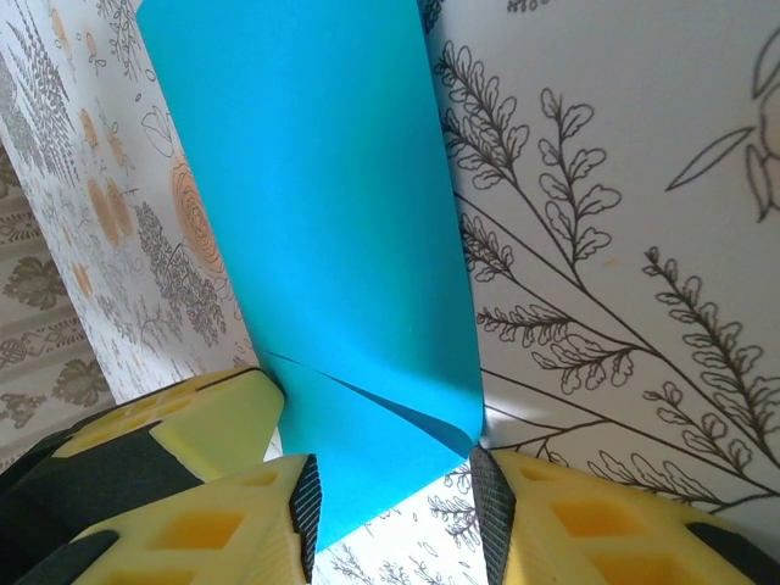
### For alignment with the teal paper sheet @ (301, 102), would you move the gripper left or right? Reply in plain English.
The teal paper sheet @ (301, 102) lies to the gripper's left.

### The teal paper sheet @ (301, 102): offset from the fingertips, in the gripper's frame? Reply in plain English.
In the end effector's own frame, reaching the teal paper sheet @ (301, 102) takes a move of 1.9 cm to the left, 6.6 cm up and 3.1 cm forward.

